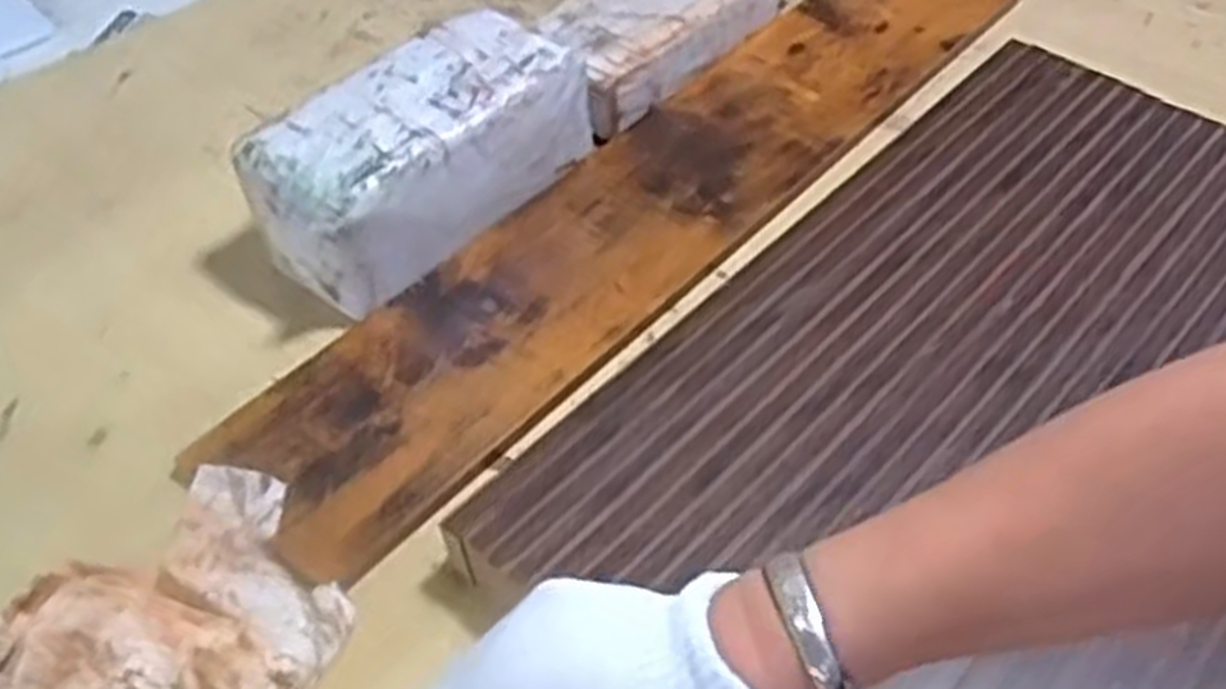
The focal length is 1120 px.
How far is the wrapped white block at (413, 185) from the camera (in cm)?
73.1
